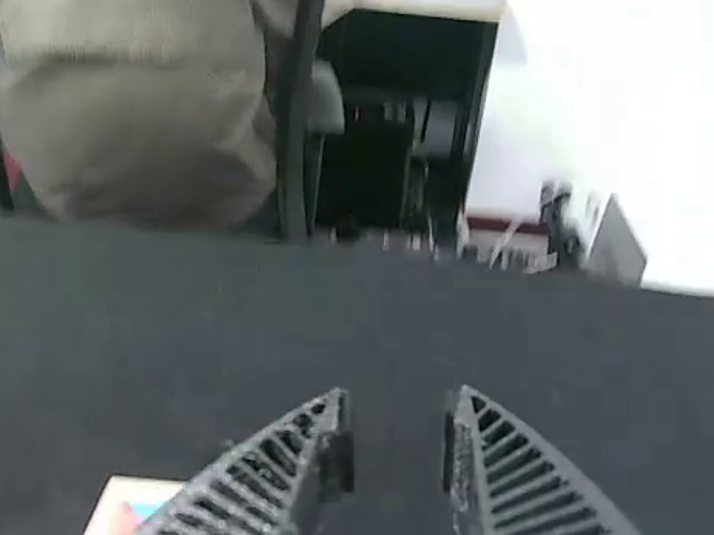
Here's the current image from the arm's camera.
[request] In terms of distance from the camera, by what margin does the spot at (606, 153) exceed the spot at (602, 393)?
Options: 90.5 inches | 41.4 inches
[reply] 41.4 inches
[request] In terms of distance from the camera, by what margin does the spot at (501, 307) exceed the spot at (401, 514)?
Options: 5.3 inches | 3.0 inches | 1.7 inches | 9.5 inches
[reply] 5.3 inches
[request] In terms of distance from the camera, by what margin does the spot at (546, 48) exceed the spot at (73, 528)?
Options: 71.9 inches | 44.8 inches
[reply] 44.8 inches
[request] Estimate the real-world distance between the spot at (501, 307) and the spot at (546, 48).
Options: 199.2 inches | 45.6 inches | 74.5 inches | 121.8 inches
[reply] 45.6 inches
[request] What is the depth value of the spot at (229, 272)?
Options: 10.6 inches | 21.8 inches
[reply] 21.8 inches
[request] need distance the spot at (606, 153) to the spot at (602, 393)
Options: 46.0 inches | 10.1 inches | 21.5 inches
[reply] 46.0 inches
